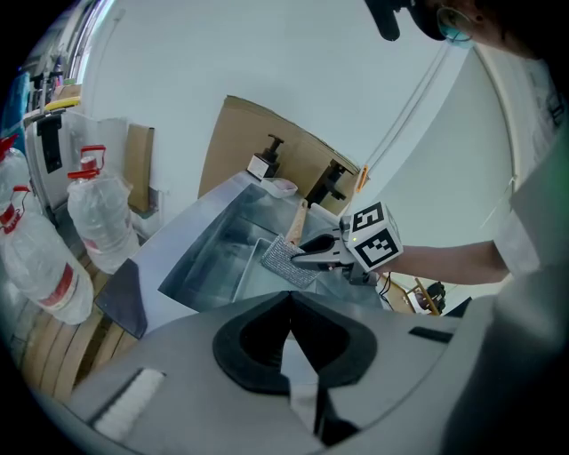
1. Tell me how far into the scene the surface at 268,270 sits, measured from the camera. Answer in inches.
Looks like 11.9 inches.
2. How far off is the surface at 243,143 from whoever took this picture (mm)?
I'd estimate 435 millimetres.
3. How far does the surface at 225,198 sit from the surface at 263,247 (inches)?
Just about 5.5 inches.
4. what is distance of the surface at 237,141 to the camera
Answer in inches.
17.0 inches, roughly.
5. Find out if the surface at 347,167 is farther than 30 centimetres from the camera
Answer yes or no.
Yes
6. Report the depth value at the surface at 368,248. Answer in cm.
It's about 17.0 centimetres away.
